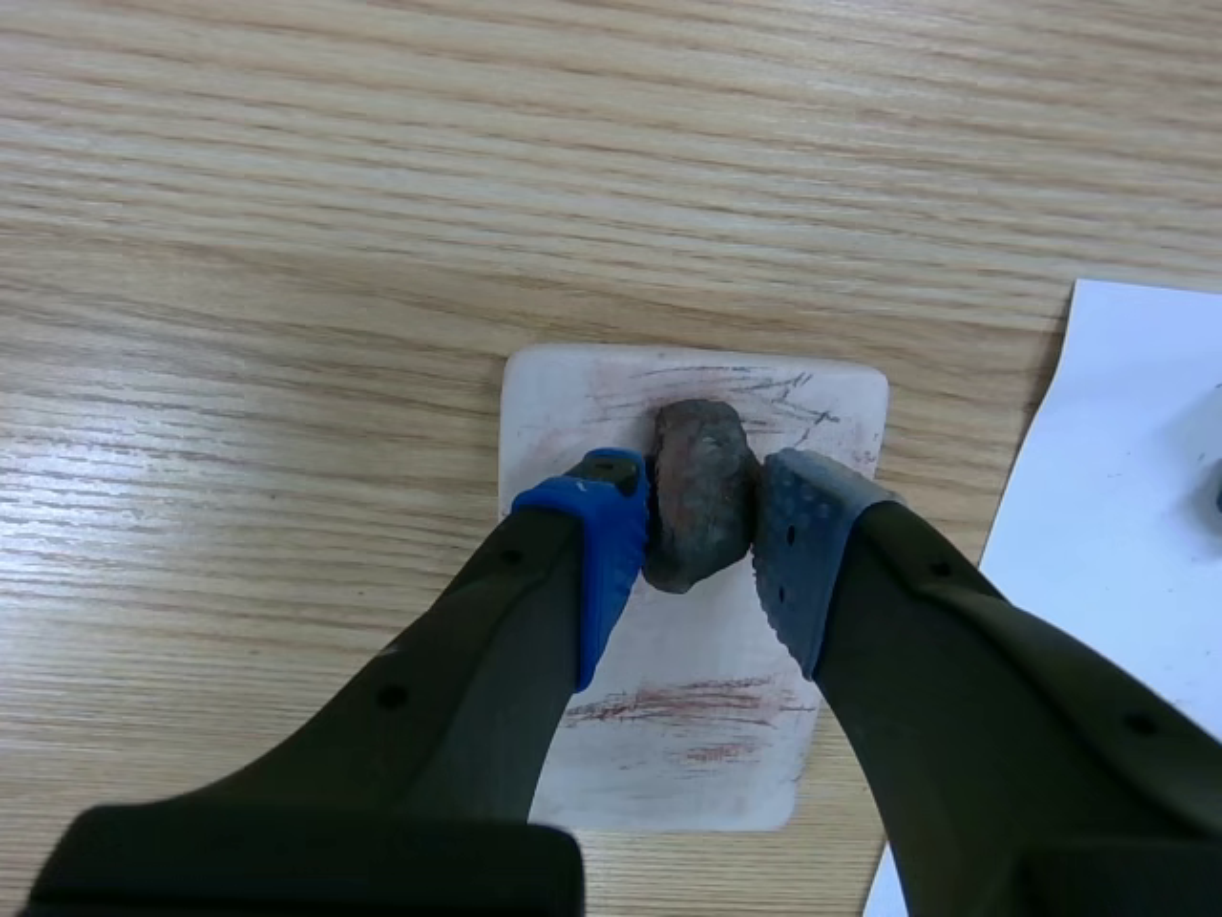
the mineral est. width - 1.8 cm
